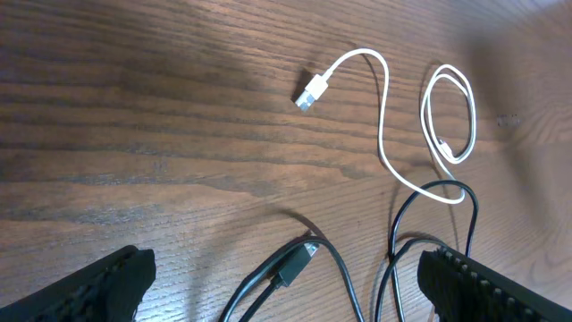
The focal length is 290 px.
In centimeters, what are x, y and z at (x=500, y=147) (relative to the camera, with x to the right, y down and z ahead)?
(30.7, -2.0, 41.4)

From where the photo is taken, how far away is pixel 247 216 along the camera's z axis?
18.6 cm

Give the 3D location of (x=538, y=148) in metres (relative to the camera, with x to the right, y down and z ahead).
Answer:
(0.439, -0.023, 0.504)

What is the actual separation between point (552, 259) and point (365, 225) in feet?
1.637

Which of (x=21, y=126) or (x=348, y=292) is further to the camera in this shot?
(x=348, y=292)

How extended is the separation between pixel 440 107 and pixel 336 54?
160 mm

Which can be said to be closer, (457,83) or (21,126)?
(21,126)

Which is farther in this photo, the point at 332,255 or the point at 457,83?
the point at 457,83

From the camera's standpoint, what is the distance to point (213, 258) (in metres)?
0.172

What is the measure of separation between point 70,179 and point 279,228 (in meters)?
0.122

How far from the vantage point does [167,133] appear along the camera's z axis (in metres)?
0.162

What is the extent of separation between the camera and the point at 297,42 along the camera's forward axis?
21.6 cm

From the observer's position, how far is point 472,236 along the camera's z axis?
0.333 meters

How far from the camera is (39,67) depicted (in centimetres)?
13.2

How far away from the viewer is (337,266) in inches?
8.92

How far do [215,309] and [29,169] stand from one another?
119 mm

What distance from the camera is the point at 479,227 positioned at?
364mm

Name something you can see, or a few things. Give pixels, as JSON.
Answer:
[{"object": "white cable", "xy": [382, 109]}]
